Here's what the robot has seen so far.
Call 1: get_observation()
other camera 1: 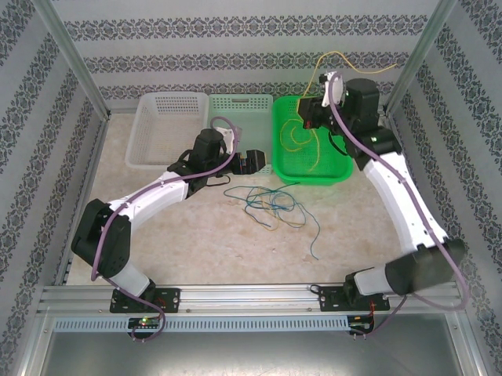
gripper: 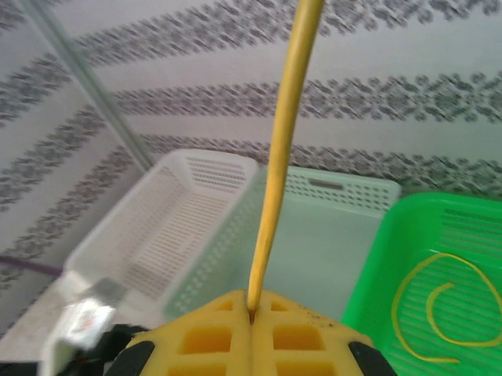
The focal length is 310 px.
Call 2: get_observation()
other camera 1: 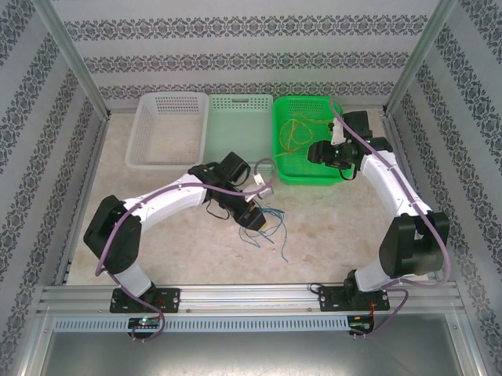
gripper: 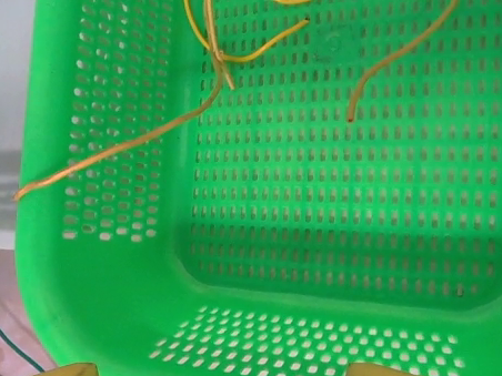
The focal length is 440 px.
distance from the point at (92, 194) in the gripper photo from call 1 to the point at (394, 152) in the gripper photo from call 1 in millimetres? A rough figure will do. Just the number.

733

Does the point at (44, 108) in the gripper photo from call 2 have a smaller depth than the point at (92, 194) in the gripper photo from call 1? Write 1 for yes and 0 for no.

1

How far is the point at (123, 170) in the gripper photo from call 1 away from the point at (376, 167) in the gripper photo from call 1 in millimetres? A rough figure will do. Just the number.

681

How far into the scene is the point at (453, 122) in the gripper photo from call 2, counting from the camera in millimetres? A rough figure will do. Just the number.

238

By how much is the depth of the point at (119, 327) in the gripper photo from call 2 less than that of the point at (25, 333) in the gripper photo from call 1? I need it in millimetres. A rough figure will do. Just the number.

423

